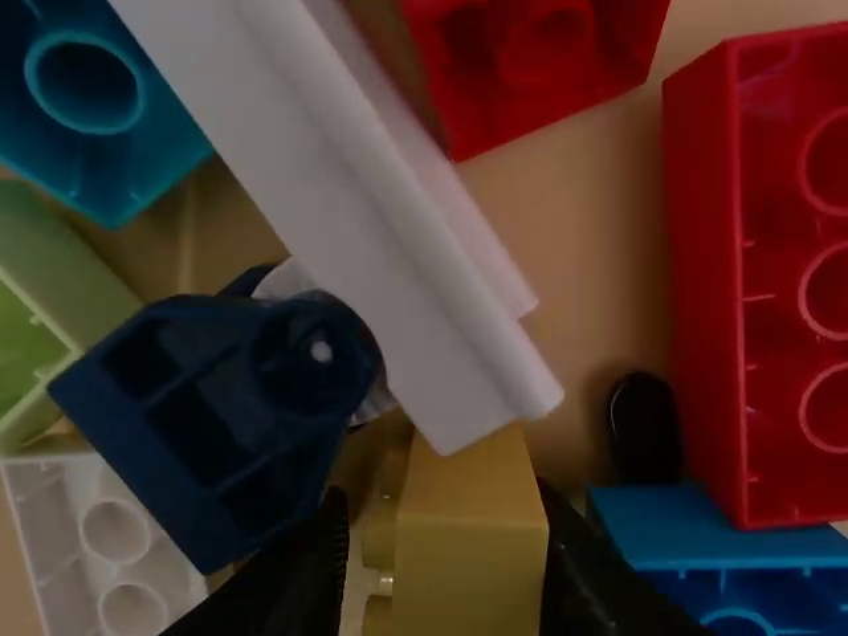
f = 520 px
the block seen at column 755, row 135 left or right of hand: Right
up-down alignment to the block seen at column 755, row 135, tool frame: Up by 6.5 cm
